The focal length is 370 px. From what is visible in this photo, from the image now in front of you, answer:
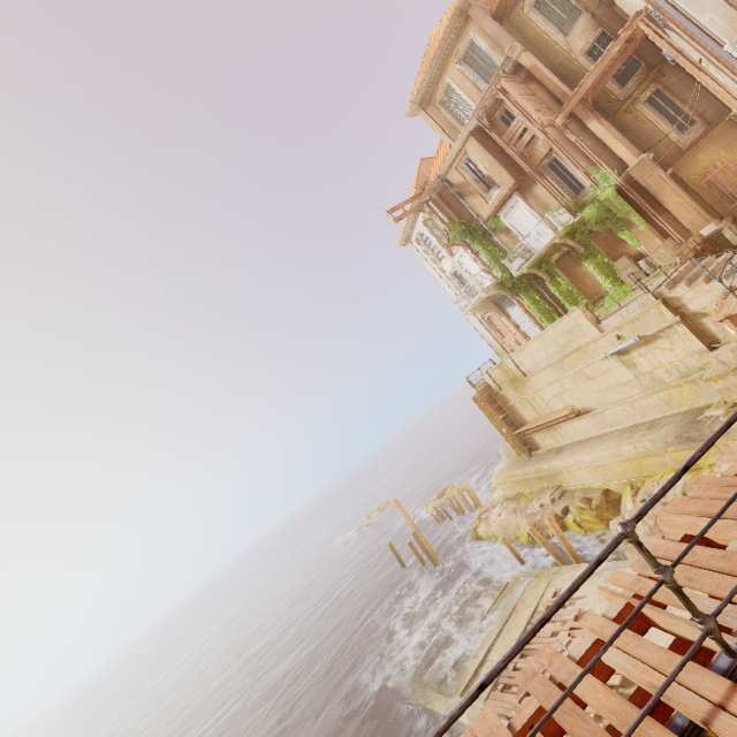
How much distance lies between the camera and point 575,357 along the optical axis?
17344 millimetres

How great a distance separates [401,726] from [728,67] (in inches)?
1076

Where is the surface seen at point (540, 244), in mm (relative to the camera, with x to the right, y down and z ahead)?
(9993, -7186, 21391)

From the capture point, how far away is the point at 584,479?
1794 cm

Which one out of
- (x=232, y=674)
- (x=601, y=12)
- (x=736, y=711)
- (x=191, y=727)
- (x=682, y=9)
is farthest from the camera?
(x=232, y=674)

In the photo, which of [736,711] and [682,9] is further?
[682,9]

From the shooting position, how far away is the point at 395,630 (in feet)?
75.9

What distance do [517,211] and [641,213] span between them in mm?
6123

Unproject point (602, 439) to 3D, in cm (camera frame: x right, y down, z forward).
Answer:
(1114, 337, 1752)

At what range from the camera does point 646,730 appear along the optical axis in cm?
222

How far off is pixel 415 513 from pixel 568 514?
32.6 meters

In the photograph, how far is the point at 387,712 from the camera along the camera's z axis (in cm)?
1739

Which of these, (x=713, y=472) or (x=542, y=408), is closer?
(x=713, y=472)

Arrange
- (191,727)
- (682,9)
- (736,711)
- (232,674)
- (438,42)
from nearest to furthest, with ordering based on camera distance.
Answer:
(736,711) → (682,9) → (438,42) → (191,727) → (232,674)

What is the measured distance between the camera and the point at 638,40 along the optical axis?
15945mm

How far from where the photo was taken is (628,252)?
18578mm

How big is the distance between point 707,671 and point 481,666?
15595mm

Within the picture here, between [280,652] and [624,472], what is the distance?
36.4 meters

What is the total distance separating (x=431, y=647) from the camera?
18.0 m

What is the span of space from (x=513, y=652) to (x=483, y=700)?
47.2ft

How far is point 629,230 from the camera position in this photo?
17828 mm

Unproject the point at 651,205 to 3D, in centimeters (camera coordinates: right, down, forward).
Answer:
(1319, -760, 1719)

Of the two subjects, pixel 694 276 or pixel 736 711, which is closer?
pixel 736 711
